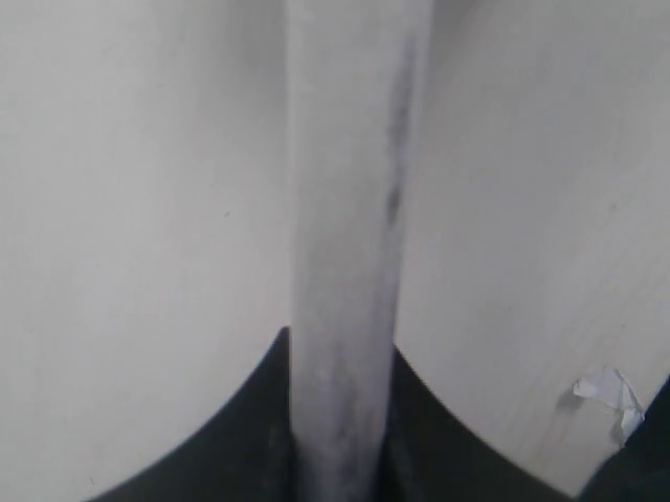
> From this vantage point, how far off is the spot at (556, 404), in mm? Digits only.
279
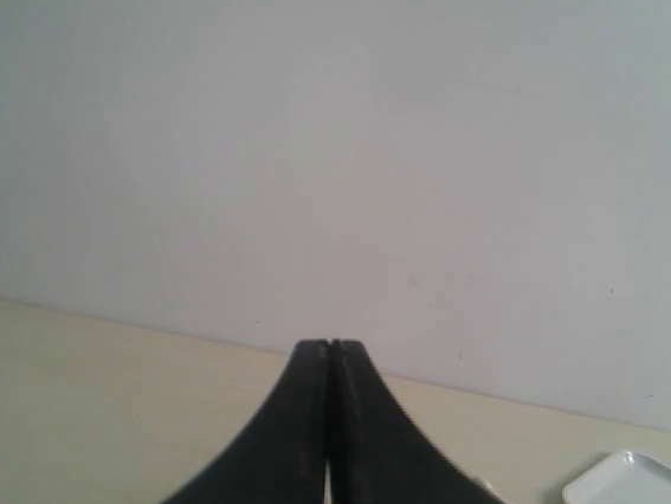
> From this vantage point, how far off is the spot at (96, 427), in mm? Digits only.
501
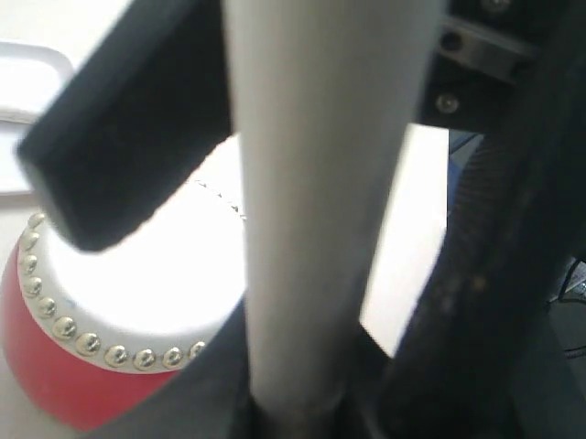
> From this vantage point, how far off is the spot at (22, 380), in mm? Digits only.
218
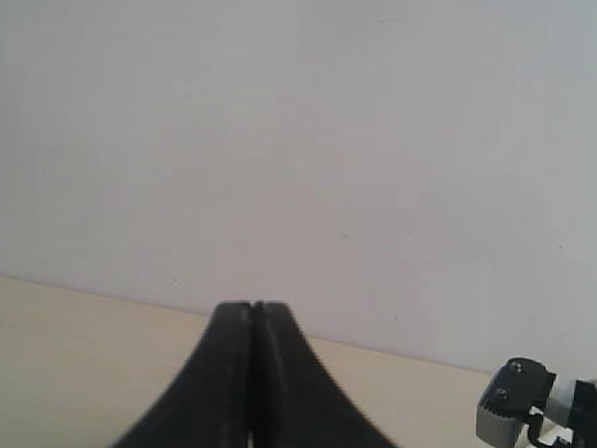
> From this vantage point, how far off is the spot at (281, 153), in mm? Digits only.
655
